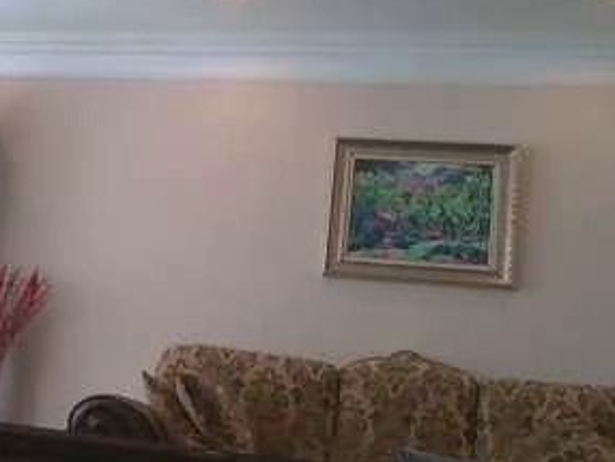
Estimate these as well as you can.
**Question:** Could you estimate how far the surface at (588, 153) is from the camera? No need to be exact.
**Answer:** 3.9 m.

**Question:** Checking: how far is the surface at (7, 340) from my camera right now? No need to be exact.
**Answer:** 3.7 m.

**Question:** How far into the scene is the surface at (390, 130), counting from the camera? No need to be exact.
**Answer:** 4.0 m.

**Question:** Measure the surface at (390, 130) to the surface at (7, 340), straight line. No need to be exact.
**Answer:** 2.0 m.

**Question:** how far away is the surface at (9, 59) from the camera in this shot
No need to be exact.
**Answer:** 4.3 m.

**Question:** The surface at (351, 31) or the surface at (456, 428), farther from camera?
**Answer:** The surface at (351, 31).

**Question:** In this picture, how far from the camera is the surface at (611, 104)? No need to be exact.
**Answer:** 4.0 m.

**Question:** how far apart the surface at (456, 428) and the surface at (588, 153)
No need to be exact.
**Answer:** 1.4 m.

